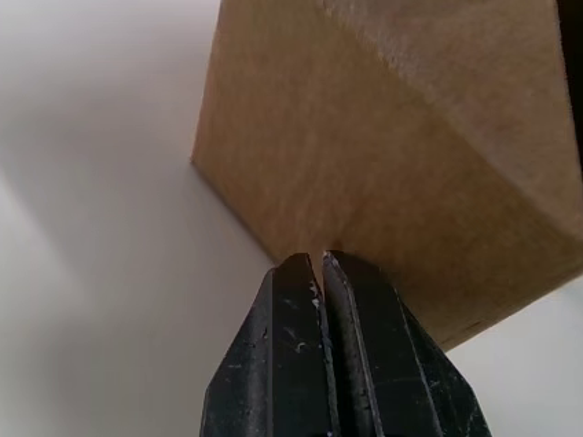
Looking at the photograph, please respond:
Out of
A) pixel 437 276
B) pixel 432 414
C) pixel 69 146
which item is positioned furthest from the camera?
pixel 69 146

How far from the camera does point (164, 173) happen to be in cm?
12.1

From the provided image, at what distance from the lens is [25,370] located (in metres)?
0.089

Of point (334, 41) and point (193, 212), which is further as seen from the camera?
point (193, 212)

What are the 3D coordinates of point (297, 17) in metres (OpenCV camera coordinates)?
(0.001, -0.029, 0.079)

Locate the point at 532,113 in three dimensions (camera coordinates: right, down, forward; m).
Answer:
(0.030, -0.013, 0.070)

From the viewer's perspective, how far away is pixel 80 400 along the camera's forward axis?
8.9cm

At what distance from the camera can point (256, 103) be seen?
9.5 centimetres

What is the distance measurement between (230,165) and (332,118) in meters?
0.032

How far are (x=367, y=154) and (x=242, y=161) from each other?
31 millimetres

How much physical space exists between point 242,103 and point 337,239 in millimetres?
30

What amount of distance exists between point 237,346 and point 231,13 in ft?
0.176

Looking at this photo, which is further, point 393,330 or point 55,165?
point 55,165

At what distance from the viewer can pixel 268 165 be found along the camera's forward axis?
0.100 metres

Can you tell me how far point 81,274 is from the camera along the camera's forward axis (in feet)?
0.334

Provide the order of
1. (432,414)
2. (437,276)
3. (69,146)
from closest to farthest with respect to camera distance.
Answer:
(432,414), (437,276), (69,146)

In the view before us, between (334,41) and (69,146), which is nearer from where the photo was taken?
(334,41)

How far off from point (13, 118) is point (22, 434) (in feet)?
0.218

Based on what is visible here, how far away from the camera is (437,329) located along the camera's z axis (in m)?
0.090

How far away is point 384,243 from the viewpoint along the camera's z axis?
0.088 meters

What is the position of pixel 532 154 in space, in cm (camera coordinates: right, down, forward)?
(3.0, -0.8, 6.9)

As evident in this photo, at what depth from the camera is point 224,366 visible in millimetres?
67

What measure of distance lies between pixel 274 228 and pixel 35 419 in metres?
0.054
